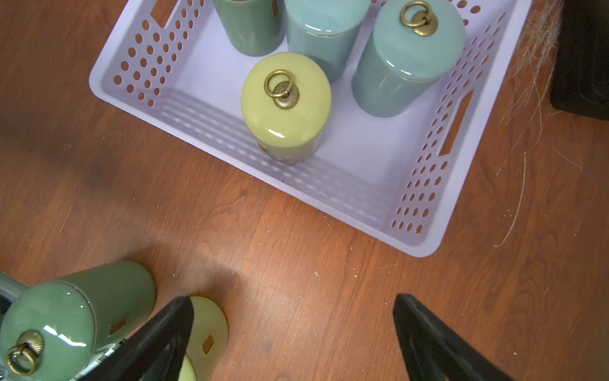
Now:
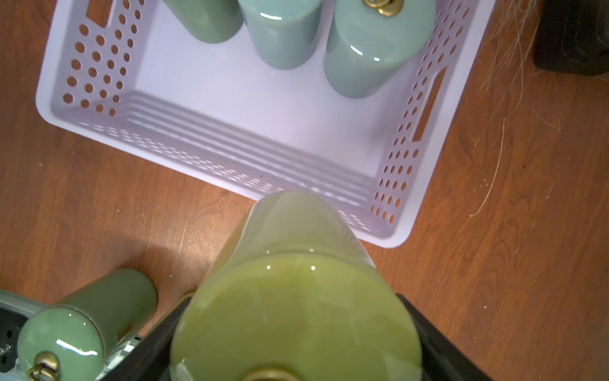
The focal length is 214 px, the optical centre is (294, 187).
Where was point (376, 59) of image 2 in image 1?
[408, 73]
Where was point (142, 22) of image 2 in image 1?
[193, 31]
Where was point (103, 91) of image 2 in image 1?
[147, 82]
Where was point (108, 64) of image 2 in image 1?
[157, 59]
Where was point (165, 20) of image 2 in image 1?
[212, 33]
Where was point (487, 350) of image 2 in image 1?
out of view
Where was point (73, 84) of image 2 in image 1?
[125, 68]
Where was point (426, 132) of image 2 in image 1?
[455, 145]
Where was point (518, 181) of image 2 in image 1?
[543, 215]
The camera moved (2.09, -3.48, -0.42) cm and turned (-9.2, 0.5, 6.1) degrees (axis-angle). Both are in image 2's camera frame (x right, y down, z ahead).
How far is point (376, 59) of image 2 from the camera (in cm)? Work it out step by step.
In image 1: (408, 73)
Lens distortion: small, but non-square pixels can throw off triangulation
Depth by eye: about 17.1 cm
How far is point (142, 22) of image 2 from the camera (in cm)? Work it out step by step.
In image 1: (193, 31)
Lens distortion: small, but non-square pixels can throw off triangulation
Depth by eye: about 24.0 cm
